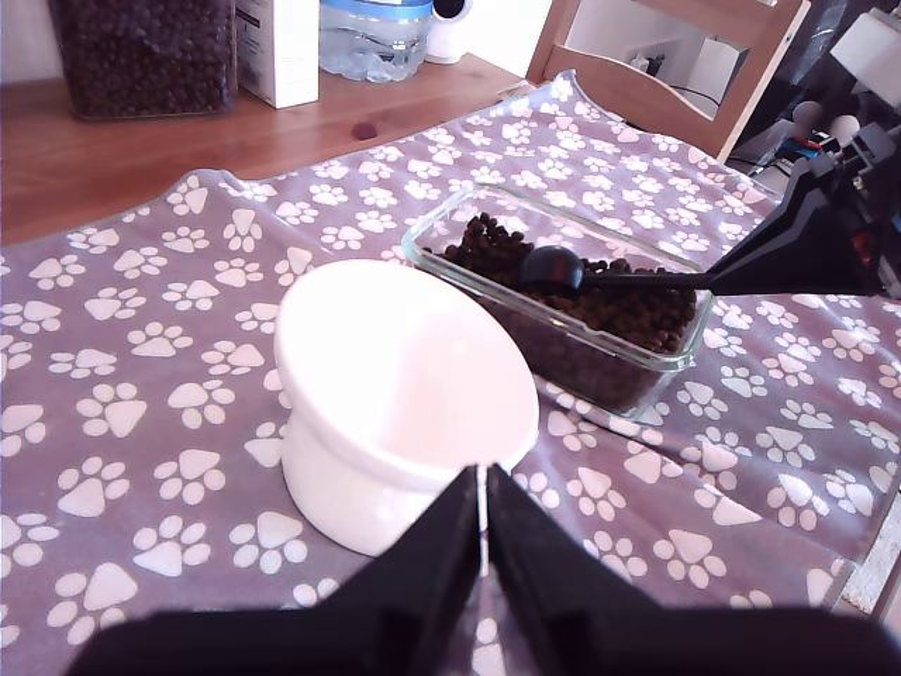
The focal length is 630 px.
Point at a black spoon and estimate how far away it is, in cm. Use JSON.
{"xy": [553, 266], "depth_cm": 40.2}
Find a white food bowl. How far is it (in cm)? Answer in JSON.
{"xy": [394, 393], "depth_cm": 31.9}
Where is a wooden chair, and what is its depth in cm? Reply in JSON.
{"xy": [637, 95], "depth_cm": 80.8}
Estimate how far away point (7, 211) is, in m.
0.45
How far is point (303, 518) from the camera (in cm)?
30.4
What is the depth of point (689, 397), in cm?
41.7
